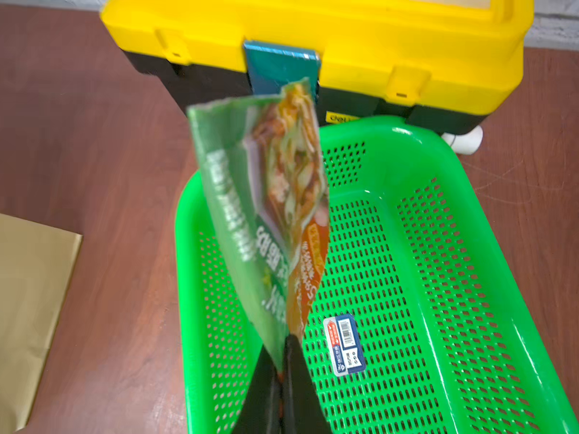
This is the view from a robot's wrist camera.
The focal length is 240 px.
[request] Who is nearer to the camera, the surface at [5, 165] or the surface at [395, 229]?
[reply] the surface at [395, 229]
[request] In this picture, how far from the camera is the surface at [127, 112]?
[reply] about 0.379 metres
[request] Depth of the surface at [43, 209] minus depth of the surface at [560, 403]?
[reply] about 0.169 metres
[request] What is the distance between the camera and the surface at [131, 308]?
[reply] about 0.296 metres
